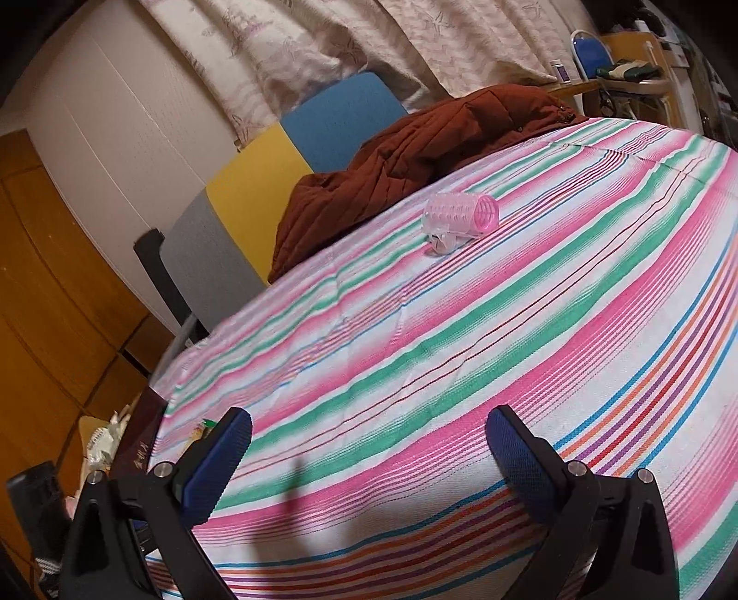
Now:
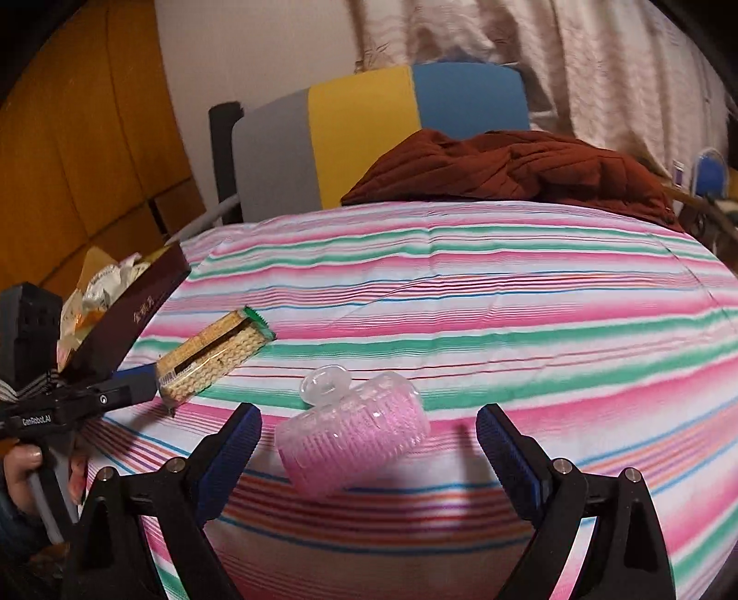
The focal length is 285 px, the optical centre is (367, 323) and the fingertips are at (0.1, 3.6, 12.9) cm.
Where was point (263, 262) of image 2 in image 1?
[214, 375]
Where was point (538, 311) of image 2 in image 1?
[448, 301]
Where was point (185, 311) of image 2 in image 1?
[170, 445]
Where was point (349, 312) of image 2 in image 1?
[280, 394]
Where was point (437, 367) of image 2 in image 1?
[353, 417]
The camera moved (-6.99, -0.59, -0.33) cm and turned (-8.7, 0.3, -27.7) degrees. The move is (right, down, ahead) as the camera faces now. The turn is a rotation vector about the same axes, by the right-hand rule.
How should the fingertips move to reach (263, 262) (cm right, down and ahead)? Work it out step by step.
Match in image 1: (214, 375)
Lens distortion: too large to triangulate
Depth by eye ≈ 32.9 cm
Right of the camera ≈ -12.9 cm
Down from the camera ≈ -7.6 cm
Offset = (right, down, depth) − fingertips = (-12.9, -7.6, 32.9) − (0.1, 3.6, 12.9) = (-13.0, -11.2, 20.0) cm
Is that point where the fingertips would close? no
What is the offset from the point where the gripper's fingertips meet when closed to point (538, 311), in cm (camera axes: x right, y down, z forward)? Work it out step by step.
Match in image 1: (448, 301)
Lens distortion: too large to triangulate
Depth by eye ≈ 18.8 cm
Right of the camera ≈ 13.0 cm
Down from the camera ≈ -0.9 cm
Offset = (right, down, depth) − fingertips = (13.0, -0.9, 18.8) − (0.1, 3.6, 12.9) = (12.9, -4.5, 5.9) cm
Is that point where the fingertips would close? no
